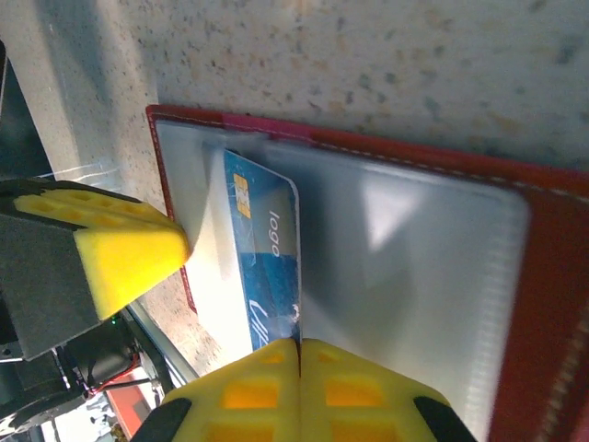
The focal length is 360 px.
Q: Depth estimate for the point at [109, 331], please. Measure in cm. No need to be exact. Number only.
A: 40
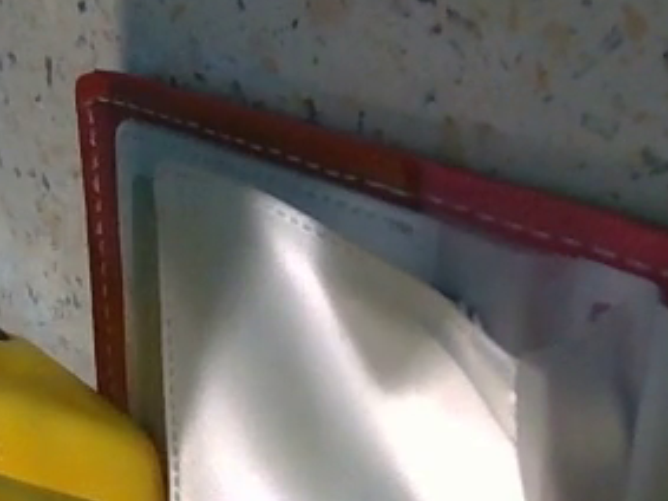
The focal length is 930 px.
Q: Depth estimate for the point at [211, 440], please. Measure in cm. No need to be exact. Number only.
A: 12
